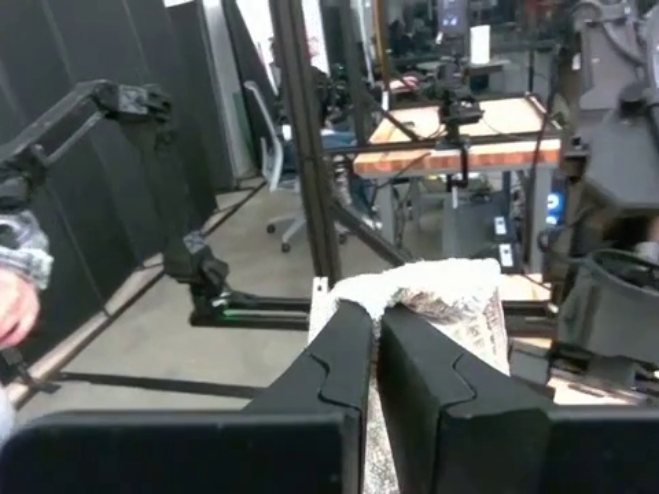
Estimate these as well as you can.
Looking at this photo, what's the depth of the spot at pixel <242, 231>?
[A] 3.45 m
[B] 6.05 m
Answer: A
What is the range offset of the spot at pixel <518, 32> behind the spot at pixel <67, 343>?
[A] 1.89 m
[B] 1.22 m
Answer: A
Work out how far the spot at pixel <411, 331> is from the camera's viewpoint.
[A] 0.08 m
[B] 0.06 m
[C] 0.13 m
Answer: A
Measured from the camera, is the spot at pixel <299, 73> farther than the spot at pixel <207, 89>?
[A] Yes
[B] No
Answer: B
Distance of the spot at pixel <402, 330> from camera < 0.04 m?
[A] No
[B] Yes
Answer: A
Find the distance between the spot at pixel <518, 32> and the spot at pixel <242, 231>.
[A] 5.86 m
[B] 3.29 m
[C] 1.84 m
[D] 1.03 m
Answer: B
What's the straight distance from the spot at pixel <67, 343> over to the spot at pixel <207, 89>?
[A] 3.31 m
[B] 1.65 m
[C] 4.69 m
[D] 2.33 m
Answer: D
